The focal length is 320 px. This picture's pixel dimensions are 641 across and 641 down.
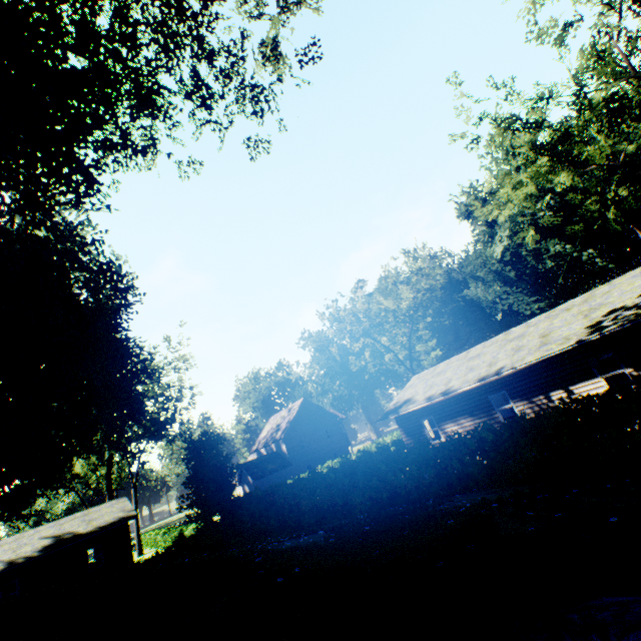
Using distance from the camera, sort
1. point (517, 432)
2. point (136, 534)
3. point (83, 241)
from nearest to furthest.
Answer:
point (517, 432)
point (83, 241)
point (136, 534)

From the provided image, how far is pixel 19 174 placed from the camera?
1279 cm

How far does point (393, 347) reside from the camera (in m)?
73.6

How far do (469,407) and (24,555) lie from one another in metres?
33.7

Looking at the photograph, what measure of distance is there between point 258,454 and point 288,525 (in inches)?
1370

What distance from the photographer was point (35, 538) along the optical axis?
1041 inches

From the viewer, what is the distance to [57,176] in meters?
13.1

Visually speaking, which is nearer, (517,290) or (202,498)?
(202,498)

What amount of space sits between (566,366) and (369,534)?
50.9 ft

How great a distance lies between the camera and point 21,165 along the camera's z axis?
1258cm

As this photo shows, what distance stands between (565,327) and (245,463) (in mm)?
38223

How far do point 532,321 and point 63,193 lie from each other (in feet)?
85.2

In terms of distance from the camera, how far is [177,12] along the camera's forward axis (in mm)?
10734

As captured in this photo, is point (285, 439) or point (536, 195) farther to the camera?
point (285, 439)

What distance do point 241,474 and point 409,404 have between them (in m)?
30.2

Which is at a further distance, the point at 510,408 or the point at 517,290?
the point at 517,290

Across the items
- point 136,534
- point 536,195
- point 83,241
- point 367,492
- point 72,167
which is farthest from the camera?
point 136,534

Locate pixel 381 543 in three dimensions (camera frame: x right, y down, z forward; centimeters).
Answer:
(66, 243, 350)

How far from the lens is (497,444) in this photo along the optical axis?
867 centimetres

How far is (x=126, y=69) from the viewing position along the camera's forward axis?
10.4m

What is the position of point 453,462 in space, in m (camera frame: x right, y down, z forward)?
(3.95, 4.21, 9.53)

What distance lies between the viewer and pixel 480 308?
203 feet

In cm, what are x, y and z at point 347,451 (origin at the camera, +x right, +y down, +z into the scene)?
(399, 1963, 4812)
